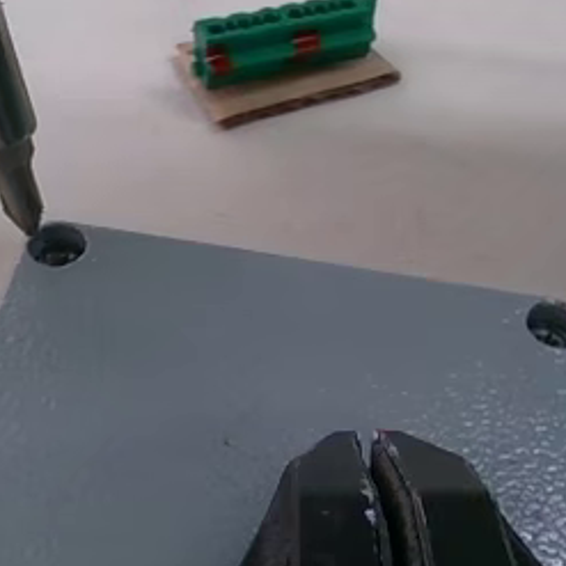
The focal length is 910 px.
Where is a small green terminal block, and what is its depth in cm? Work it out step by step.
Location: (250, 46)
Endpoints: (280, 8), (293, 66)
Size in the image = √((293 - 280)² + (66 - 8)²) = 59 px
Real size ≈ 1.4 cm
Depth = focal length · real size / size in the image = 910 · 1.4 / 59 = 21.6 cm
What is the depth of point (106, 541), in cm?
9.8
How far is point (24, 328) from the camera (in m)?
0.113
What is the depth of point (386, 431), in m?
0.101
